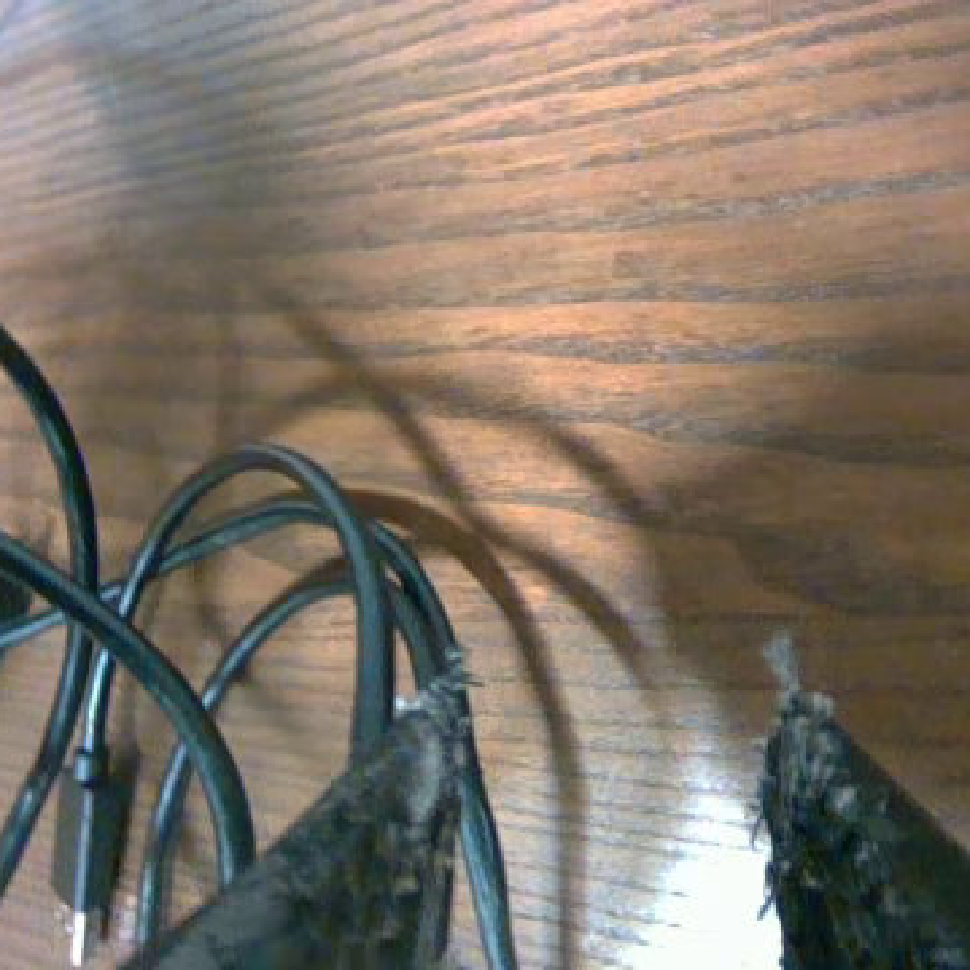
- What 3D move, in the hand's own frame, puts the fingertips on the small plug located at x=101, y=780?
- The TCP reaches the small plug located at x=101, y=780 after a tool-frame translation of 104 mm to the left, 66 mm down and 71 mm forward.
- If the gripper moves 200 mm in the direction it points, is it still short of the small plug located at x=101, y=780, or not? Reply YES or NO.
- NO
